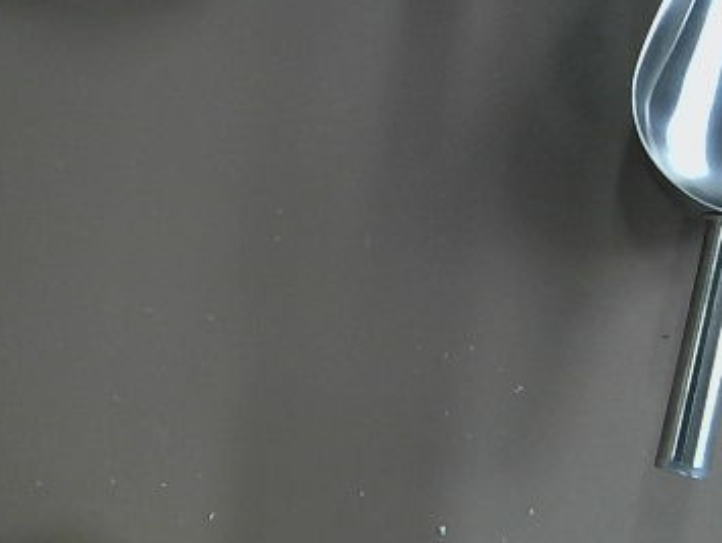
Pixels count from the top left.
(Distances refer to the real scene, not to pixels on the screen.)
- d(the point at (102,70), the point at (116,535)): 8.0 inches
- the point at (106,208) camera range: 16.6 inches
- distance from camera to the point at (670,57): 14.0 inches
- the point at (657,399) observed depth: 14.9 inches
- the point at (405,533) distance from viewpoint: 15.4 inches
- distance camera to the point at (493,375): 15.4 inches
